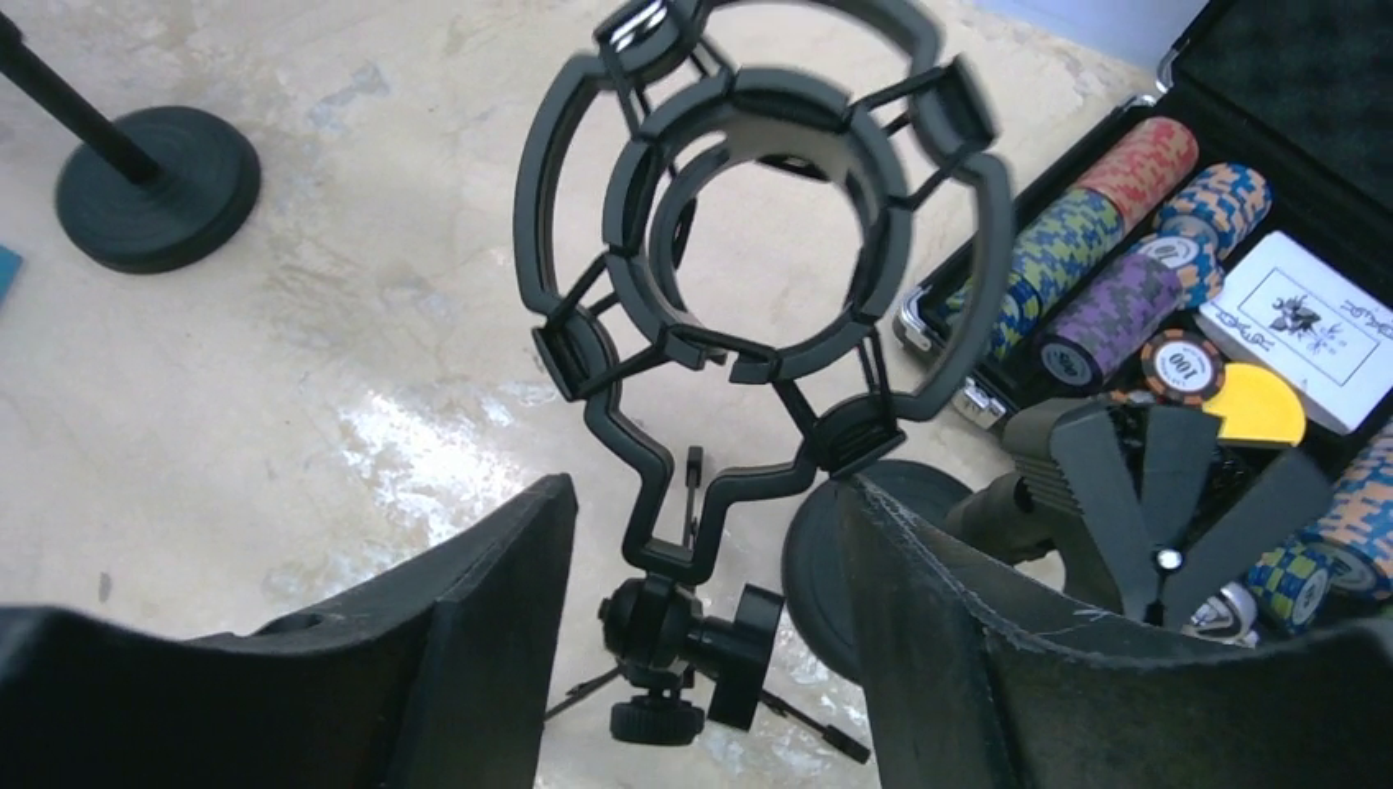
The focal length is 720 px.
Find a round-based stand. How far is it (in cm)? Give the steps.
Position in the image: (151, 226)
Endpoints: (82, 249), (237, 130)
Apparent size = sqrt((237 - 82)^2 + (249 - 130)^2) = 195 px
Actual size ≈ 10.8 cm
Distance from the camera = focal length * actual size / apparent size = 720 * 10.8 / 195 = 39.9 cm
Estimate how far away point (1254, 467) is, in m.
0.14
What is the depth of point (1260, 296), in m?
0.37
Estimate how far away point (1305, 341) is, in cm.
35.8
